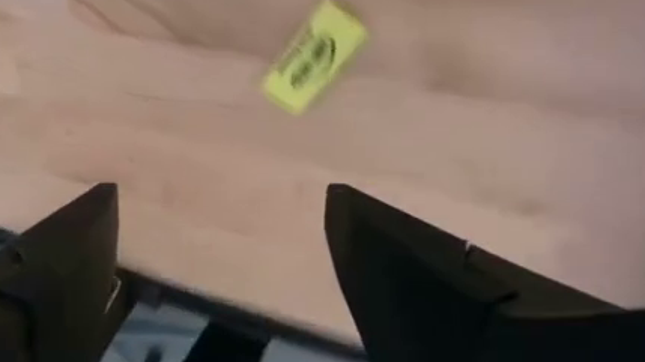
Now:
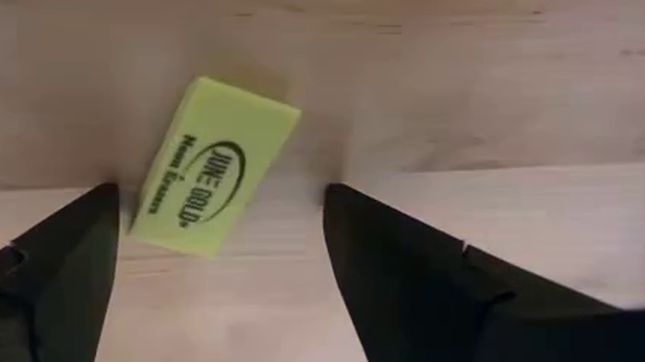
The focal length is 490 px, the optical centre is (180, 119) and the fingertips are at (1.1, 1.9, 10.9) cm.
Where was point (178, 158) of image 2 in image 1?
[303, 41]
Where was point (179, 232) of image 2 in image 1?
[289, 88]
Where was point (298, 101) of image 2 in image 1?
[369, 25]
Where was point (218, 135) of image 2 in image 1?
[325, 33]
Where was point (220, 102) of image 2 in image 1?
[332, 16]
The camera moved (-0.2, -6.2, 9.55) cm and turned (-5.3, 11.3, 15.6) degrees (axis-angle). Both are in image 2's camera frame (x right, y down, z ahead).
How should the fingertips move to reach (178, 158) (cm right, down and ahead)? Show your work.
In image 1: (303, 41)
Lens distortion: small
Without the rotation = (303, 41) rotated by (5.3, -11.3, -15.6) degrees = (175, -21)
Disparity in y = -21 - 158 = -179 px
Pixels from centre = -21 - 119 = -140 px
Depth = (focal length * move down - pixels from centre * move ahead) / disparity = (490 * (-6.2) - (-140) * 9.55) / (-179) = (-3038 - (-1337)) / (-179) = -1701 / (-179) = 9.5 cm
Right of the camera = (x - centre x) * depth / focal length = (178 - 180) * 9.5 / 490 = 0.0 cm
Down from the camera = (y - centre y) * depth / focal length = (158 - 119) * 9.5 / 490 = 0.8 cm
From the fingertips = (right, down, depth) - fingertips = (0.0, 0.8, 9.5) - (1.1, 1.9, 10.9) = (-1.1, -1.1, -1.4) cm
Between the fingers? maybe
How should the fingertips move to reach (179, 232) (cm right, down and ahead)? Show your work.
In image 1: (289, 88)
Lens distortion: small
Without the rotation = (289, 88) rotated by (5.3, -11.3, -15.6) degrees = (174, 29)
Disparity in y = 29 - 232 = -203 px
Pixels from centre = 29 - 119 = -90 px
Depth = (focal length * move down - pixels from centre * move ahead) / disparity = (490 * (-6.2) - (-90) * 9.55) / (-203) = (-3038 - (-859.5)) / (-203) = -2178.5 / (-203) = 10.7 cm
Right of the camera = (x - centre x) * depth / focal length = (179 - 180) * 10.7 / 490 = 0.0 cm
Down from the camera = (y - centre y) * depth / focal length = (232 - 119) * 10.7 / 490 = 2.5 cm
From the fingertips = (right, down, depth) - fingertips = (0.0, 2.5, 10.7) - (1.1, 1.9, 10.9) = (-1.1, 0.6, -0.2) cm
Between the fingers? yes
